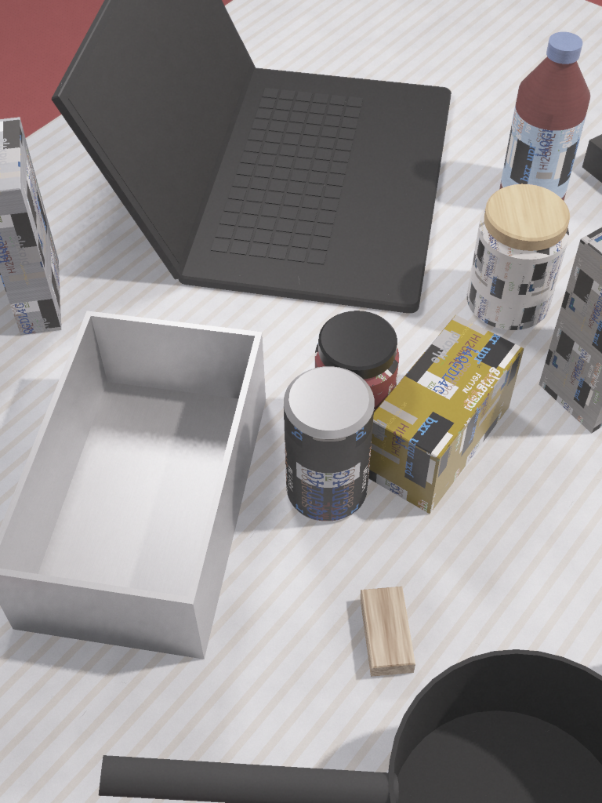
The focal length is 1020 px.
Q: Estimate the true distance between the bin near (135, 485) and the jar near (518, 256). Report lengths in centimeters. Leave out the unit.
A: 37.3
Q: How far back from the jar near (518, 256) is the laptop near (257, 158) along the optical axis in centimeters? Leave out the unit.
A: 21.1
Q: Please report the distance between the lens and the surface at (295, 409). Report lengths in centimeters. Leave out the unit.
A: 72.9
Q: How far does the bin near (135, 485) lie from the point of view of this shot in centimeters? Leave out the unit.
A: 83.2
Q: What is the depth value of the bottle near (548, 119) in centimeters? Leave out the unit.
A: 93.6
